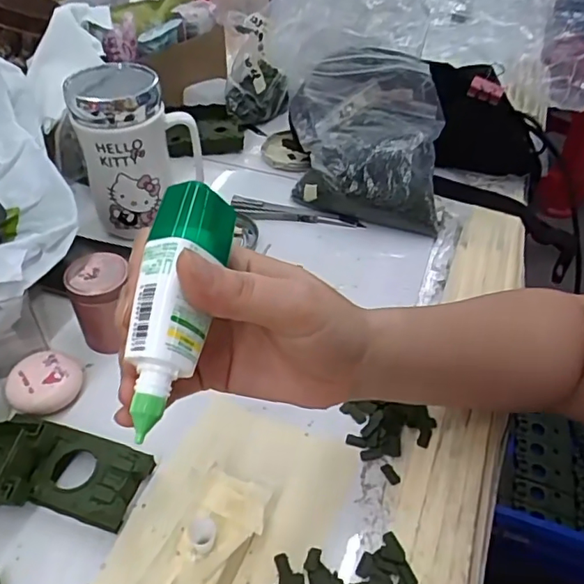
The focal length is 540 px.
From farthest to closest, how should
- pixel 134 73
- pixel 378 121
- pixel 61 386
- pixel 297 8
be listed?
pixel 297 8, pixel 378 121, pixel 134 73, pixel 61 386

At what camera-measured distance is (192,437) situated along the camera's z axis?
14.21 inches

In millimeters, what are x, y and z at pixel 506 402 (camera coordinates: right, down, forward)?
(140, 72, 356)

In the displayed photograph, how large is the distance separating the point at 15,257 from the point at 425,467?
299mm

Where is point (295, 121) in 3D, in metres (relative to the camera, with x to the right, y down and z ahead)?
(0.004, -0.184, 0.588)

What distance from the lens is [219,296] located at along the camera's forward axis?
19.9 cm

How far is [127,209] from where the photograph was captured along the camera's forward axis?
48.2 cm

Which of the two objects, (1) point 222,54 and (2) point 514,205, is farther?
(1) point 222,54

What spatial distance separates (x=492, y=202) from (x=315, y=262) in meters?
0.193

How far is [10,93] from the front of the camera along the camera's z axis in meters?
0.437

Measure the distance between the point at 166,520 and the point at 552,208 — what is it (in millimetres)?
1841

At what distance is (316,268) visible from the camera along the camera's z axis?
575 millimetres

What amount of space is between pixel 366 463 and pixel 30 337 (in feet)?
0.826

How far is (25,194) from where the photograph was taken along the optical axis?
1.359 ft

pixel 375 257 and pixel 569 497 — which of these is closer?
pixel 375 257

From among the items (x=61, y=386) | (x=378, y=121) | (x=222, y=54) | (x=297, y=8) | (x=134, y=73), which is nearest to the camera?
(x=61, y=386)

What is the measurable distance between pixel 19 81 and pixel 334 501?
410mm

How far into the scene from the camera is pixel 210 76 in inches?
28.34

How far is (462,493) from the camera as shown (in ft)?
1.112

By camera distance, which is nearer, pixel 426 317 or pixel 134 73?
pixel 426 317

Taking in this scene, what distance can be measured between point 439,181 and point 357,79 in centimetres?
13.9

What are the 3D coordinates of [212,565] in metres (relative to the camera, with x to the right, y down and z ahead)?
(-0.041, 0.139, 0.276)

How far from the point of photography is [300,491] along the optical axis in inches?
13.36
